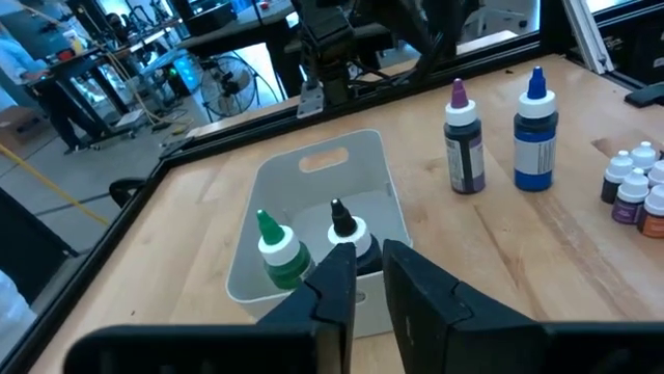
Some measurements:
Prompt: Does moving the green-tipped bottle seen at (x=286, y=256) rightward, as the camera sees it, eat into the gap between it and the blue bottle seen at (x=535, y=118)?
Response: yes

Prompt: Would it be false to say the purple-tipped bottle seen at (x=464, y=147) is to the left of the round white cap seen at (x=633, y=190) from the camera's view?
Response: no

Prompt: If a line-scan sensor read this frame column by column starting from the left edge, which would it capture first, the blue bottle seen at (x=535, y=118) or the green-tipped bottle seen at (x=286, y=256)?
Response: the green-tipped bottle

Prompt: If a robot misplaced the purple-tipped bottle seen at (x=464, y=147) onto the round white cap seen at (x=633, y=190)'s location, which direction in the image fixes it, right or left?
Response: left

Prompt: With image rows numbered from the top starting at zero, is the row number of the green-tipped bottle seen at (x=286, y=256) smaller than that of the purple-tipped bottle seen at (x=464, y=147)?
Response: no

